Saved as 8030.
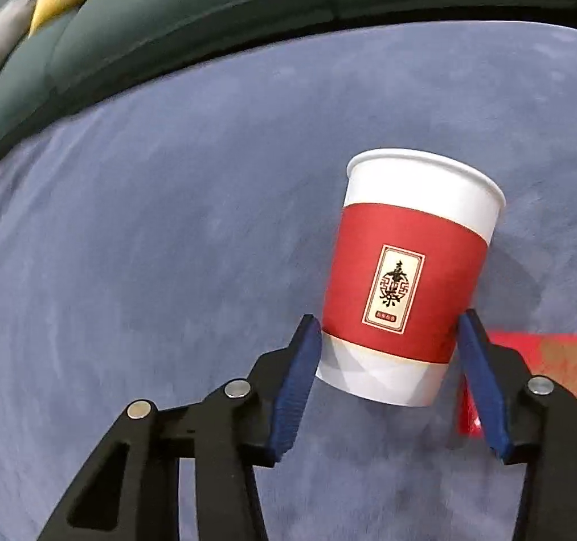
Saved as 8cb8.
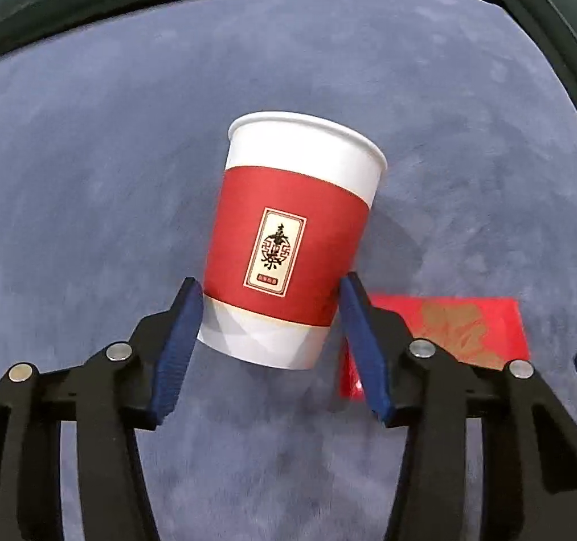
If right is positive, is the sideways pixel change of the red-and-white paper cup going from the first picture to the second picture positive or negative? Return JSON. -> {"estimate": "negative"}
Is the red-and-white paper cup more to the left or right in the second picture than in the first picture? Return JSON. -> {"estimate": "left"}
